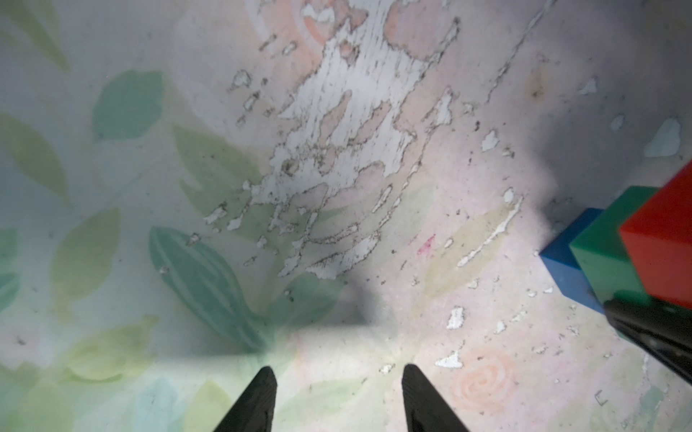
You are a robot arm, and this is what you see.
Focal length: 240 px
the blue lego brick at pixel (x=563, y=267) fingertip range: 11 cm.
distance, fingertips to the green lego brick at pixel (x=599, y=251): 11 cm.
